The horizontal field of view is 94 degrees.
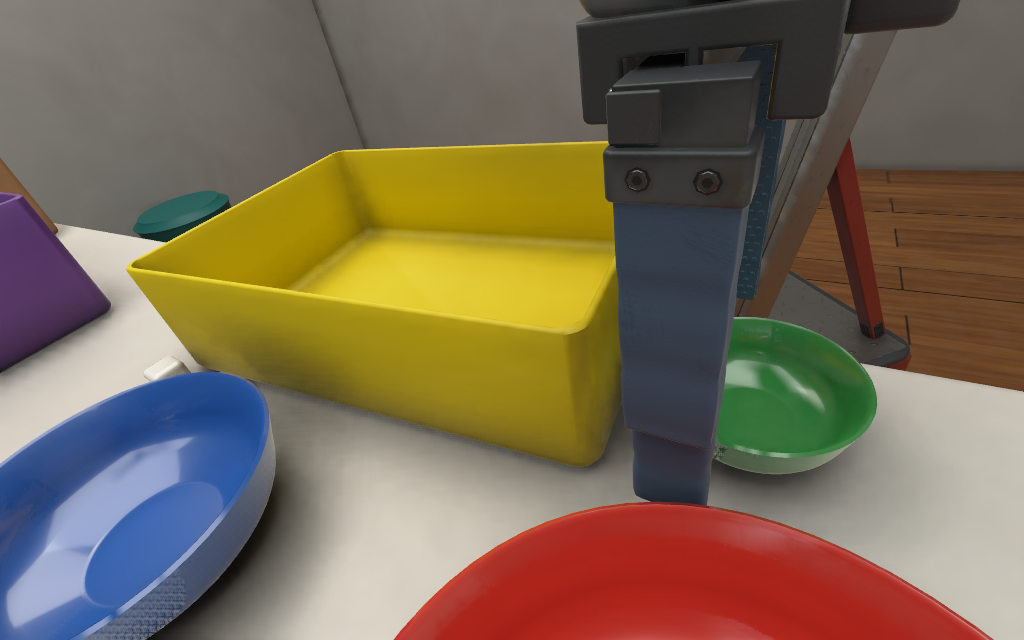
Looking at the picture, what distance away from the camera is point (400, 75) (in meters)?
2.88

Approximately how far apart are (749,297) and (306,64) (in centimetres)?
334.5

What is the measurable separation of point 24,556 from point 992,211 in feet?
7.93

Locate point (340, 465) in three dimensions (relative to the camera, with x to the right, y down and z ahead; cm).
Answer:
(-9.6, 8.1, 26.5)

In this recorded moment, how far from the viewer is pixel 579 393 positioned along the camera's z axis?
20.1cm

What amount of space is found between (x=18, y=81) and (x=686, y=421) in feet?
9.16

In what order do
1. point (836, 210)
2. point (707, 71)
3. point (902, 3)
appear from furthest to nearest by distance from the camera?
1. point (836, 210)
2. point (902, 3)
3. point (707, 71)

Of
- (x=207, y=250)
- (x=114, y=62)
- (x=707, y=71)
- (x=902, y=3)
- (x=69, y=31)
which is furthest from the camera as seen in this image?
(x=114, y=62)

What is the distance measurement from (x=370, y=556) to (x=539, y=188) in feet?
0.96

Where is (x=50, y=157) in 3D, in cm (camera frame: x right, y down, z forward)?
(-191.5, -67.4, 196.8)

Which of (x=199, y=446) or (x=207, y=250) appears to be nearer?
(x=199, y=446)

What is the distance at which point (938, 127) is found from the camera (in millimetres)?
1857

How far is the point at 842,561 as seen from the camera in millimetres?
129

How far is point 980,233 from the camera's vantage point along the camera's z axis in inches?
61.26

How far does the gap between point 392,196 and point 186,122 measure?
258.8 cm

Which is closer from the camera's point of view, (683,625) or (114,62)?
(683,625)

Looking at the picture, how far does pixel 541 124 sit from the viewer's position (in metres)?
2.64

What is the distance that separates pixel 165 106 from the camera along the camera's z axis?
2.29 m

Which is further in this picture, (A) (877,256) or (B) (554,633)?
(A) (877,256)

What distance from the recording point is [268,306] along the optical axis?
10.28 inches

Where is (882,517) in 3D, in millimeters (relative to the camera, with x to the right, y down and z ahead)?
(152, 81, 194)

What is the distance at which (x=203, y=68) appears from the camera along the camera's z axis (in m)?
2.40

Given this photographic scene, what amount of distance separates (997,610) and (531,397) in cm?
17.9
